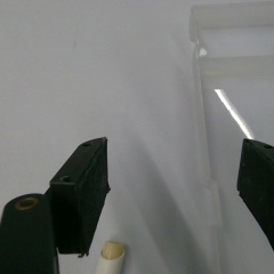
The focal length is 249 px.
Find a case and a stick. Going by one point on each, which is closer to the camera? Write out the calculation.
Case: at (256, 114), depth ≈ 15.7 cm
Stick: at (112, 257), depth ≈ 12.8 cm
Comparison: 12.8 < 15.7
Answer: stick
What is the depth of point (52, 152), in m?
0.155
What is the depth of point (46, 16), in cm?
19.0
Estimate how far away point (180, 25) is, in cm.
18.1
